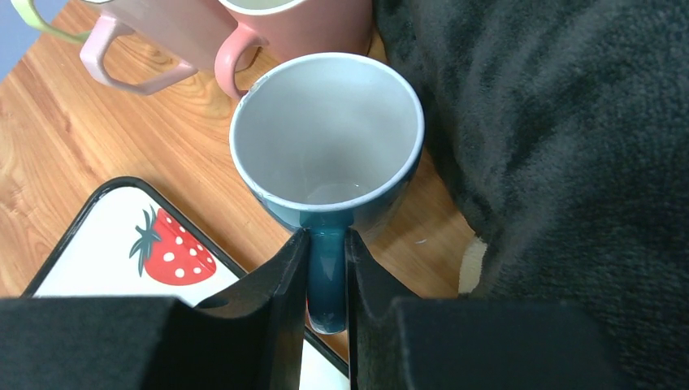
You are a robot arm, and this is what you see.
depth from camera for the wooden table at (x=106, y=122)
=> 32 centimetres.
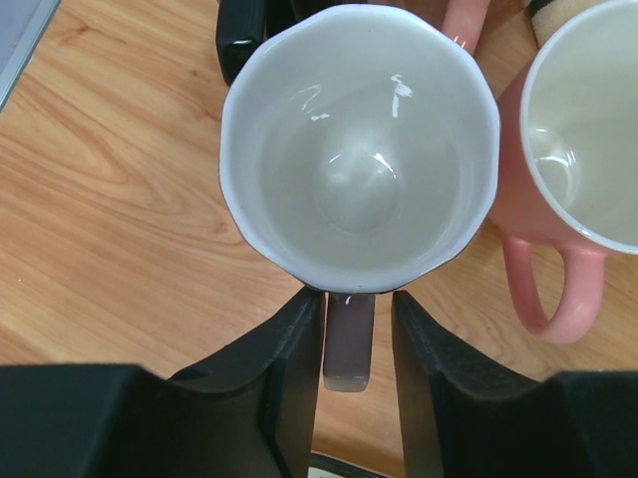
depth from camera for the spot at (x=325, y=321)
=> 14 centimetres.
